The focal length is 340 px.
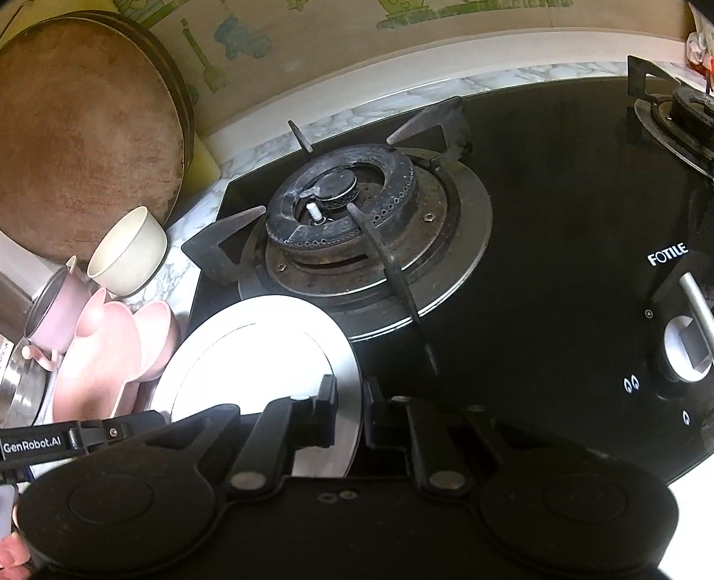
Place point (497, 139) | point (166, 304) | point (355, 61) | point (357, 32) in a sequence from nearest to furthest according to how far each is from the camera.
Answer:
1. point (166, 304)
2. point (497, 139)
3. point (357, 32)
4. point (355, 61)

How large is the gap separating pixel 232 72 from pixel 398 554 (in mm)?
508

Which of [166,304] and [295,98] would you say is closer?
[166,304]

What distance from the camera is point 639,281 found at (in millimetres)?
149

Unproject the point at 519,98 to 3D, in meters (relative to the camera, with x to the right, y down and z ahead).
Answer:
(0.187, -0.222, 0.311)

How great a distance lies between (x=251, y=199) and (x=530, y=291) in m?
0.30

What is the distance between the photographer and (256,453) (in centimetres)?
6.4

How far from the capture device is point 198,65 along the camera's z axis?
1.151 ft

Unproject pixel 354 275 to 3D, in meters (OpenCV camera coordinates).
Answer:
(-0.002, -0.009, 0.212)

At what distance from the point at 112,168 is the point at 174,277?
0.17 metres

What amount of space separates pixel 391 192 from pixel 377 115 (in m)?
0.24

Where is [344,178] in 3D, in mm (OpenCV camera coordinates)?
(-9, -79, 231)

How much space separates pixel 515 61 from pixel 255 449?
54.4 cm

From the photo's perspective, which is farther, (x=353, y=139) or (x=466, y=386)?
(x=353, y=139)

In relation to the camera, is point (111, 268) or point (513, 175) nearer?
point (513, 175)

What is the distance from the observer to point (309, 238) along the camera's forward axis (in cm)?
20.6

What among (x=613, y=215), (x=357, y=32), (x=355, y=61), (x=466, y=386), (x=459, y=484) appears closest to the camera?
(x=459, y=484)

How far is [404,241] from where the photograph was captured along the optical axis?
212mm

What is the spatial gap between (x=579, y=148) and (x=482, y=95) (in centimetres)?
15.8

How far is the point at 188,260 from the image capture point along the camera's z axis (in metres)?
0.34

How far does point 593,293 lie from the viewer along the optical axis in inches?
6.27

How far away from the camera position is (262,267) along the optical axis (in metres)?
0.25

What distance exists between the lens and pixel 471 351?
16.9cm
